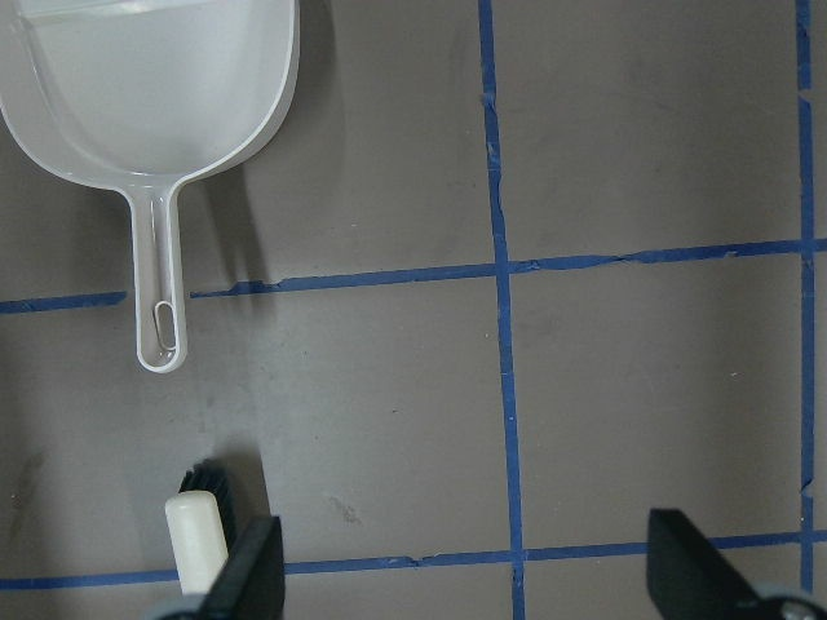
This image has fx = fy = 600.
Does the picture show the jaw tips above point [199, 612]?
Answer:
Yes
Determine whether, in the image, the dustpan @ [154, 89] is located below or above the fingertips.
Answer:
Above
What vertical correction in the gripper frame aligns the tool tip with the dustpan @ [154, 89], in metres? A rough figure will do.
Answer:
Up: 0.20 metres
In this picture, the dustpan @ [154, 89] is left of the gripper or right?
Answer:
Left
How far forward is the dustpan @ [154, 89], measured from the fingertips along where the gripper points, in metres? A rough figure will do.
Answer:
0.32 metres
